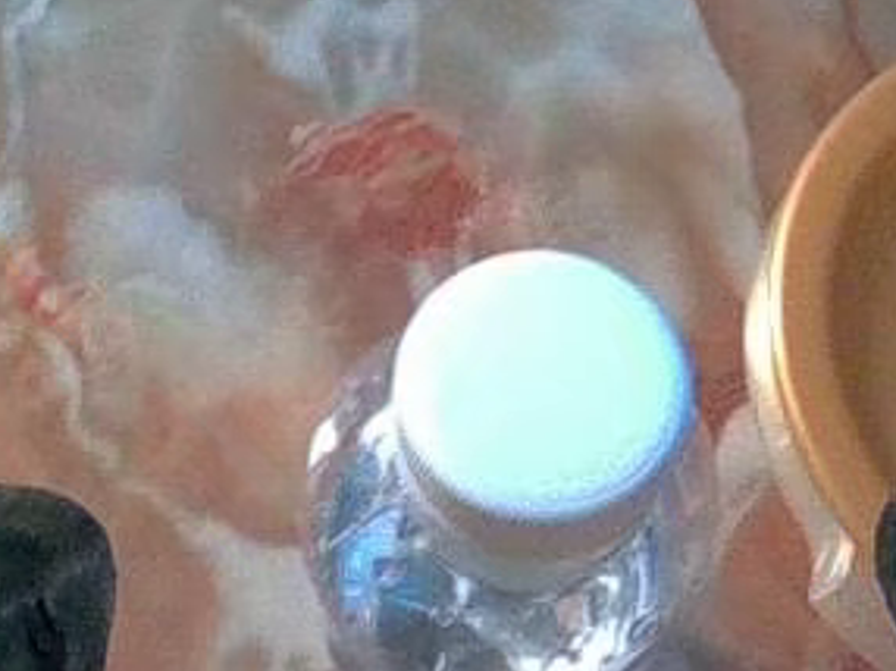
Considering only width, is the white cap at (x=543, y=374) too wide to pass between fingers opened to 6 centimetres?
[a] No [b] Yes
[a] No

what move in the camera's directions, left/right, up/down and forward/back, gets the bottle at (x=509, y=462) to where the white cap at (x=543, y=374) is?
Right 0.4 centimetres, up 0.9 centimetres, forward 0.3 centimetres

